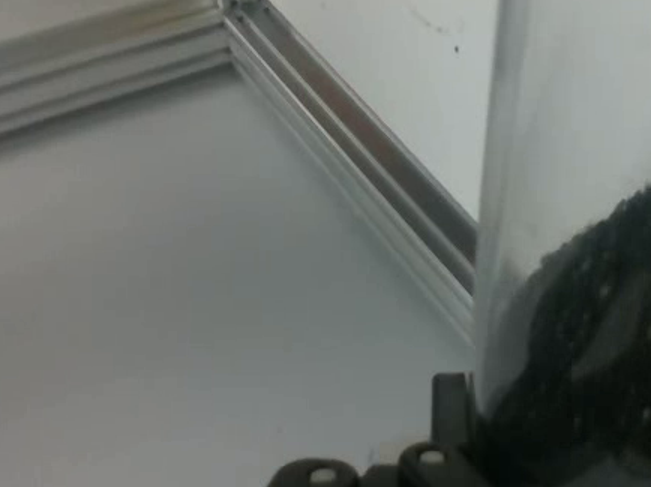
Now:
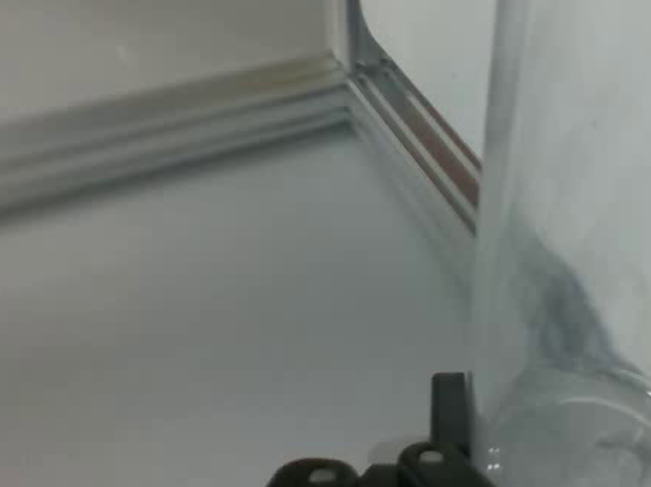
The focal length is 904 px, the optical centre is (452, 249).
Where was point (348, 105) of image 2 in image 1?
[229, 45]
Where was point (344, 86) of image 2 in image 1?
[222, 24]
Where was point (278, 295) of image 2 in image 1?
[166, 258]
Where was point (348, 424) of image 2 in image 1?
[250, 389]
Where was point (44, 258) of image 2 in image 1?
out of view
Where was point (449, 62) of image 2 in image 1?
out of view
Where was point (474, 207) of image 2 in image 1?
[369, 148]
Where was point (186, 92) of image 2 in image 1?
[48, 43]
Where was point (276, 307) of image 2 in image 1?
[165, 271]
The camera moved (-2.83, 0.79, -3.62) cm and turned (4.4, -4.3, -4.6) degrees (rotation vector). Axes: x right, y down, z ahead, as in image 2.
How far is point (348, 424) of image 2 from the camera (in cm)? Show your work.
Match in image 1: (250, 389)
Lens distortion: small
Without the rotation = (250, 389) rotated by (-4.4, 4.3, 4.6) degrees = (305, 444)
Shift in x = 305 - 348 = -43 px
Pixels from centre = 305 - 452 = -147 px
Depth = (focal length · move right - pixels from centre · move ahead) / shift = (904 · (-2.83) - (-147) · (-3.62)) / (-43) = (-2558.32 - 532.14) / (-43) = -3090.46 / (-43) = 71.9 cm
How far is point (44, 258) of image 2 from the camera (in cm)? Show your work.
Match in image 1: out of view, so can't triangulate
Depth by eye ≈ 85.7 cm
